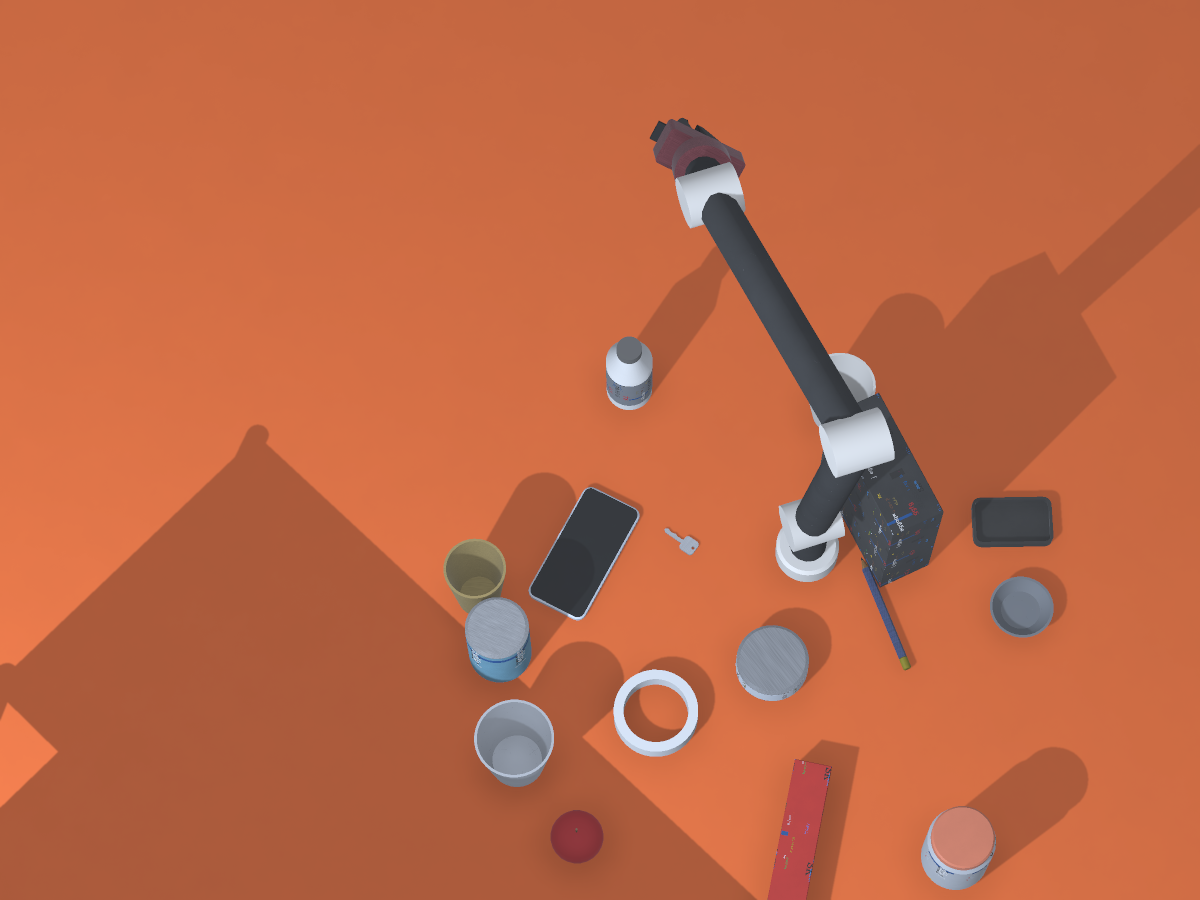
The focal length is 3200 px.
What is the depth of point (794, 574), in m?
3.790
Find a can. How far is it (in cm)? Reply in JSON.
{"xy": [498, 639], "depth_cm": 367.6}
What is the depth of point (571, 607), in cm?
379.4
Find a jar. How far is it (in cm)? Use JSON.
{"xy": [958, 848], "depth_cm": 358.8}
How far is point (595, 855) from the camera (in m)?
3.675
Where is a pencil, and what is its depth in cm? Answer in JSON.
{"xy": [885, 616], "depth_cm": 378.5}
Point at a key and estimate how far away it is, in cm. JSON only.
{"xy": [684, 543], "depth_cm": 382.5}
